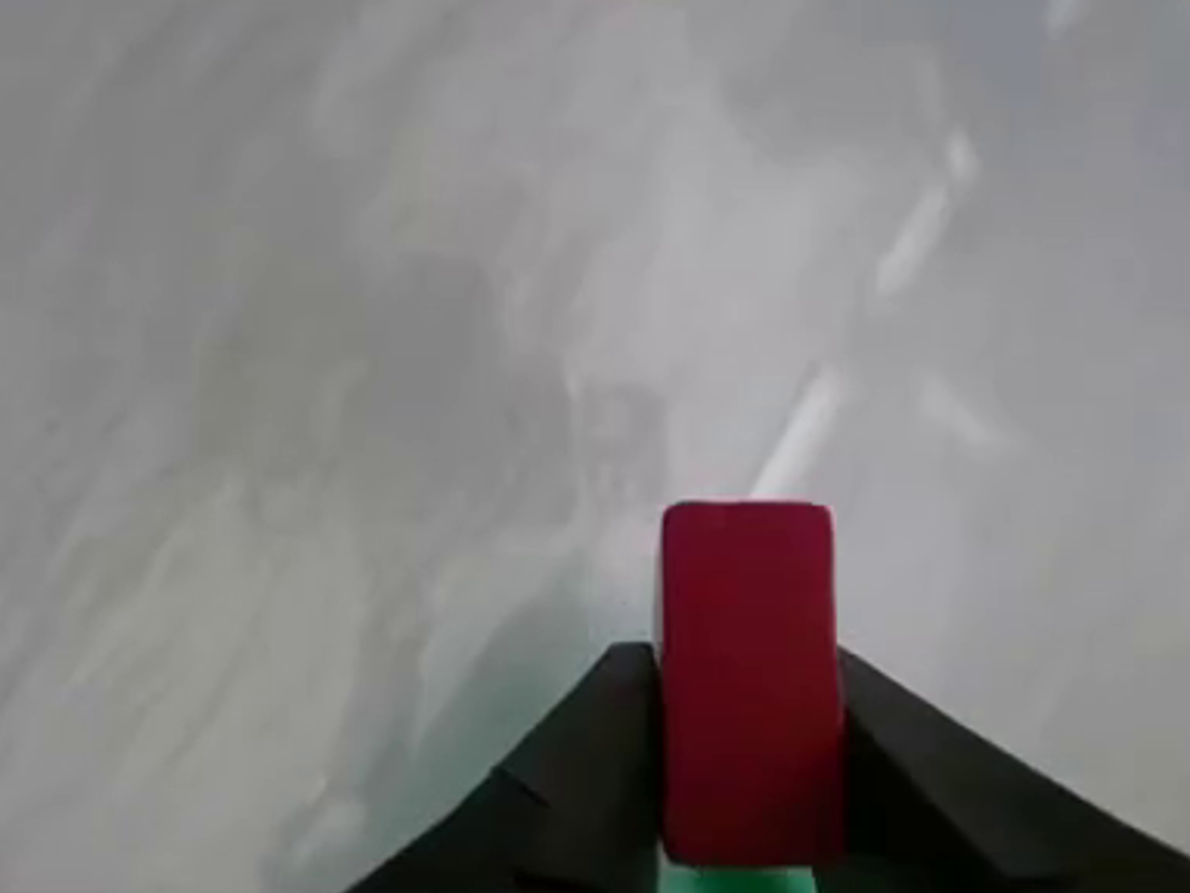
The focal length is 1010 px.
1. What's the minimum gripper opening that fits around the small red rectangular block? Tell me briefly.
The small red rectangular block is roughly 1.5 cm across.
2. Depth estimate for the small red rectangular block, please. Tell me briefly.
From the lens, the small red rectangular block is about 8.6 cm away.
3. Tell me how long the small red rectangular block is, end to end. Tell me briefly.
At full length, the small red rectangular block measures close to 3.1 cm.
